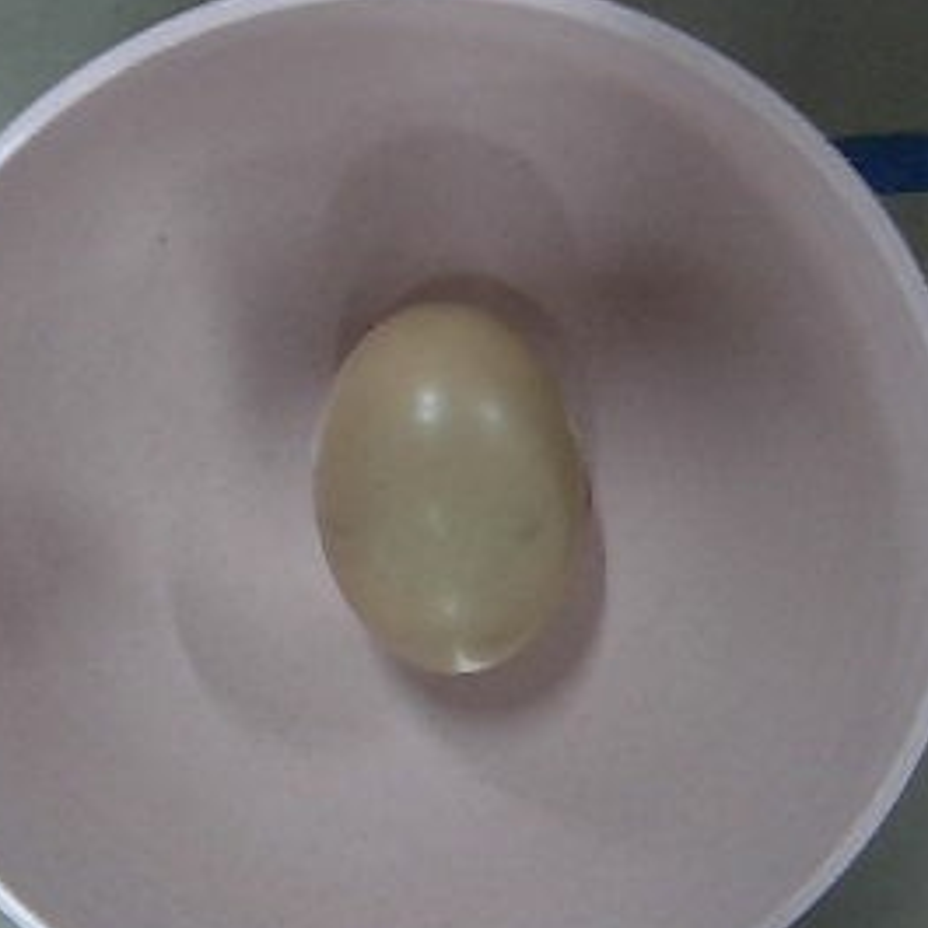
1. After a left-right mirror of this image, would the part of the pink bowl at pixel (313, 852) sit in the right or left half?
right
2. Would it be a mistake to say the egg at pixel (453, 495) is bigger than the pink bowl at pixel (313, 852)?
yes
